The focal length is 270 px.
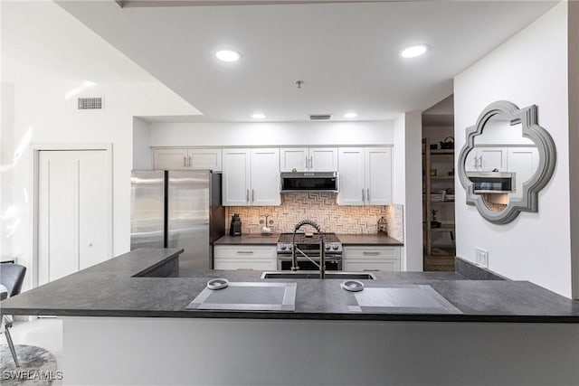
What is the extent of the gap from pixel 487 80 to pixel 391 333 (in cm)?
168

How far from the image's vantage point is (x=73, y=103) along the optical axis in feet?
10.8

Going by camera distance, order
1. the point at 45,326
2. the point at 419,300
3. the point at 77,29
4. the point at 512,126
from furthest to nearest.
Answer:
the point at 45,326 > the point at 77,29 > the point at 512,126 > the point at 419,300

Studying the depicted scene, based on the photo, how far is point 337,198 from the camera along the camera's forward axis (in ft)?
12.2

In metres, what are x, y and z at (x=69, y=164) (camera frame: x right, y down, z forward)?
(-2.66, -0.35, 3.30)

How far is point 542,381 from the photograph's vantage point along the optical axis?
1206 millimetres

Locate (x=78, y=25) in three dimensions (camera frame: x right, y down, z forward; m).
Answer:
(-1.64, -1.30, 2.12)

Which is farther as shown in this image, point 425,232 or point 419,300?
point 425,232

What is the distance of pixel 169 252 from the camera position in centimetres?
214

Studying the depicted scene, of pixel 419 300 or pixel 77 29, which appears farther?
pixel 77 29

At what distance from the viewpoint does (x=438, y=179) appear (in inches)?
160

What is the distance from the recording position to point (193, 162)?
12.2ft

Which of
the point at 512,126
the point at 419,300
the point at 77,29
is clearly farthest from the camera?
the point at 77,29

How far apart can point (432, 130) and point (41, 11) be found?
177 inches

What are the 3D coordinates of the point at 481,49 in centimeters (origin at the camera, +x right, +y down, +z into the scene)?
(119, -89, 169)

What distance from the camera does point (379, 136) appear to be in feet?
11.9

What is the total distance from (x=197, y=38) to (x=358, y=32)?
0.90 m

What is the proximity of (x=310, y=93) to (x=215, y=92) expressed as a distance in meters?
0.86

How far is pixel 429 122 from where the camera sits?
3855 millimetres

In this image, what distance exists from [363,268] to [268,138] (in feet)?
6.83

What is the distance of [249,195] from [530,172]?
9.66 ft

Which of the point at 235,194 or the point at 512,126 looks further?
the point at 235,194

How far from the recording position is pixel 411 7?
1.30m
